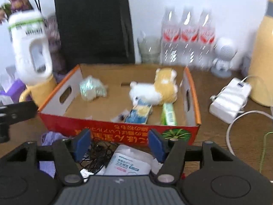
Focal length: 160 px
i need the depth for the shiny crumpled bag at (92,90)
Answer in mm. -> 417
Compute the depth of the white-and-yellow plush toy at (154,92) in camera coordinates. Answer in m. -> 0.370
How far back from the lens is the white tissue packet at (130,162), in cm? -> 22.7
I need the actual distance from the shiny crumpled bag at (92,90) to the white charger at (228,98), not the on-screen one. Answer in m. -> 0.356
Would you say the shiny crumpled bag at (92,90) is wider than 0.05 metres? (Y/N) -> Y
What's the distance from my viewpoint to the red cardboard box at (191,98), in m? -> 0.311
